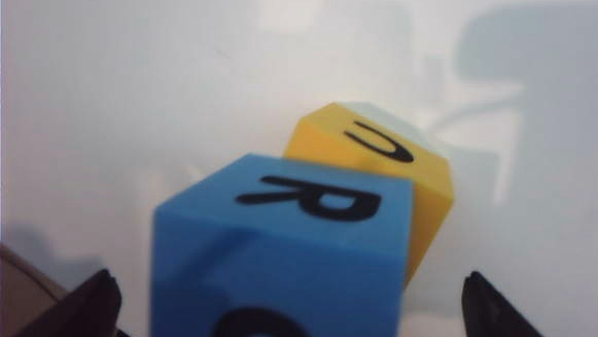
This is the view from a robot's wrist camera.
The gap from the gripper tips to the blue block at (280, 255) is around 1.3 cm.
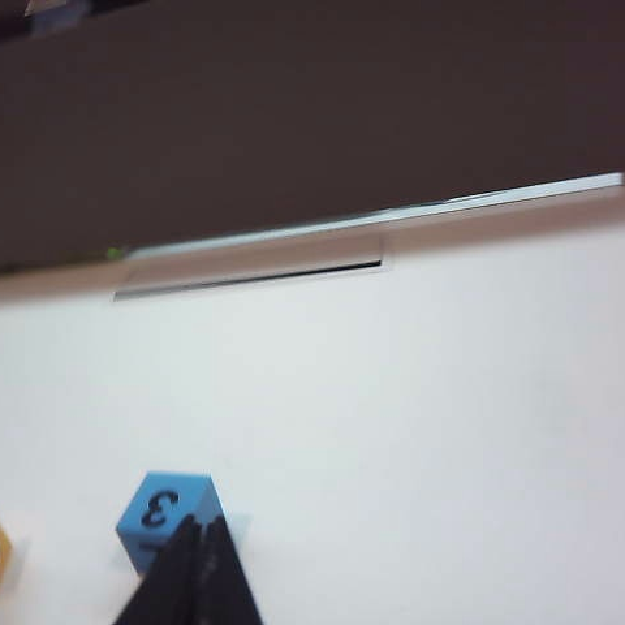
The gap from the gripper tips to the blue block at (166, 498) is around 31.6 cm.
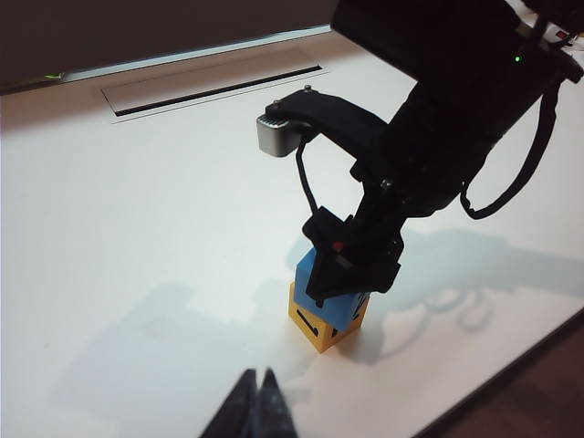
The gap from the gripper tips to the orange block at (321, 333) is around 27.1 cm.
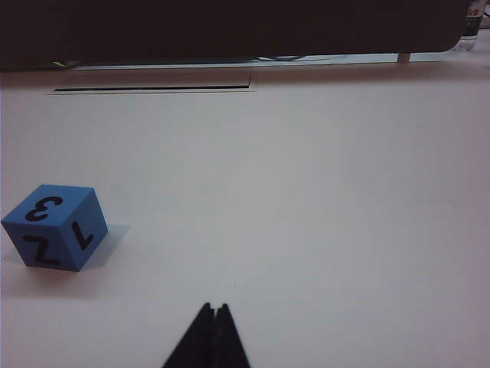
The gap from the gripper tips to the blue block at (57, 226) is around 20.6 cm.
